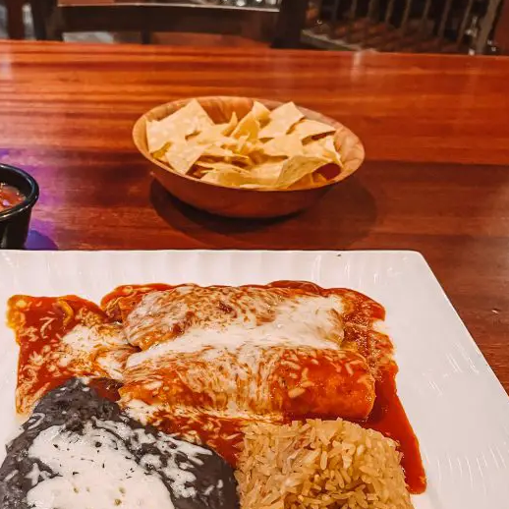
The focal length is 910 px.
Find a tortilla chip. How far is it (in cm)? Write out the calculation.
Location: (176, 126)
Endpoints: (146, 142), (204, 111)
Apparent size = √((204 − 146)² + (142 − 111)²) = 66 px
Actual size ≈ 4.4 cm
Distance = focal length × actual size / apparent size = 910 × 4.4 / 66 = 60.7 cm
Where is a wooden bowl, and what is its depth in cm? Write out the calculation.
Location: (245, 195)
Endpoints: (140, 152), (358, 168)
Apparent size = √((358 − 140)² + (168 − 152)²) = 219 px
Actual size ≈ 13.6 cm
Distance = focal length × actual size / apparent size = 910 × 13.6 / 219 = 56.5 cm
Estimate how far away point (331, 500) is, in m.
0.386
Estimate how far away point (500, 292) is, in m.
0.539
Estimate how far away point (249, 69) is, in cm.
81.1
